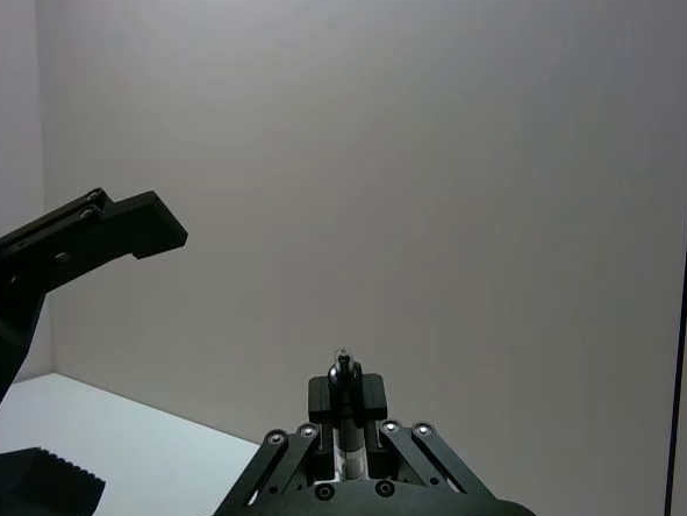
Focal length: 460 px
1. which of the pen at pixel [343, 421] and the spot at pixel [130, 343] does the camera see from farther away
the spot at pixel [130, 343]
2. dist the spot at pixel [500, 171] to the spot at pixel [446, 87]?
10 cm
3. Who is nearer to the camera, the spot at pixel [18, 19] or the spot at pixel [500, 171]?
the spot at pixel [500, 171]
4. Of the two, the spot at pixel [391, 164] and the spot at pixel [154, 110], which one is farther back?
the spot at pixel [154, 110]
5. Along the viewing direction, how far away is the spot at pixel [581, 257]?
42 cm
